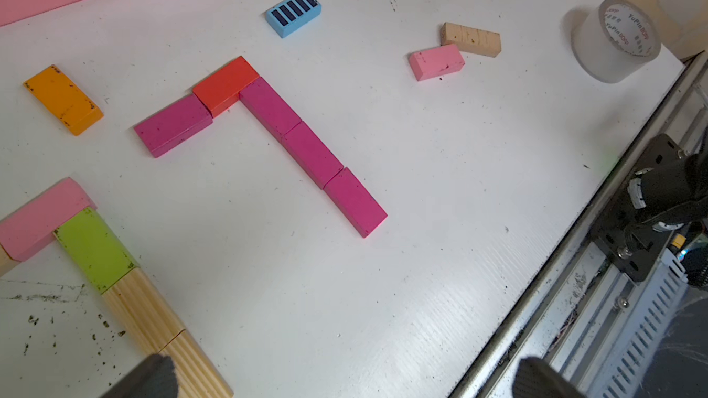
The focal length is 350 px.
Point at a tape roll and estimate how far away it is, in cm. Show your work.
Location: (612, 61)
Opposite edges: (584, 69), (646, 14)
Size in the image = sqrt((646 - 584)^2 + (69 - 14)^2) = 83 px
Real size: about 10.8 cm
Depth = focal length * real size / size in the image = 350 * 10.8 / 83 = 45.5 cm
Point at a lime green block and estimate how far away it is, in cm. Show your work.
Location: (94, 248)
Opposite edges: (71, 218), (119, 279)
Size in the image = sqrt((119 - 71)^2 + (279 - 218)^2) = 78 px
Real size: about 5.9 cm
Depth = focal length * real size / size in the image = 350 * 5.9 / 78 = 26.5 cm
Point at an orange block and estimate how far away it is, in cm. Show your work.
Location: (49, 85)
Opposite edges: (38, 73), (90, 125)
Size in the image = sqrt((90 - 38)^2 + (125 - 73)^2) = 74 px
Real size: about 6.1 cm
Depth = focal length * real size / size in the image = 350 * 6.1 / 74 = 28.9 cm
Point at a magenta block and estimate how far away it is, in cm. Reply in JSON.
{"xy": [171, 126], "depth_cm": 31.2}
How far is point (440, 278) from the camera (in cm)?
33.3
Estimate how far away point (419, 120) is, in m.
0.385
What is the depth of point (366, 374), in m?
0.292
